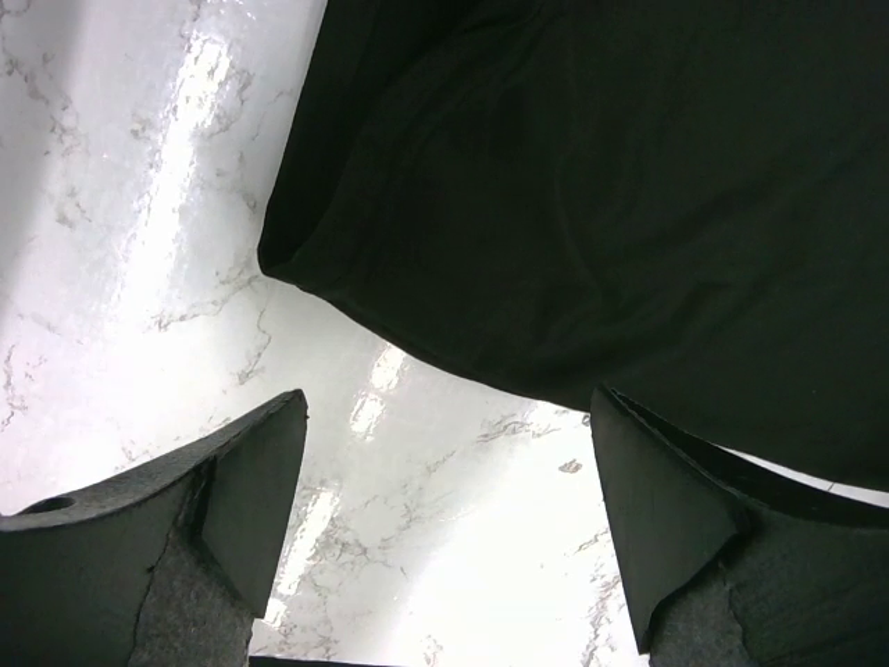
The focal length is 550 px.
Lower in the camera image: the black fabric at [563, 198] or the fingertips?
the fingertips

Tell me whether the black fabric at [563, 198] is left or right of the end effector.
right

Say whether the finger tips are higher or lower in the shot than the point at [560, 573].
higher

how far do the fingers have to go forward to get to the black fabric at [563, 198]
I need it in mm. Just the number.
76

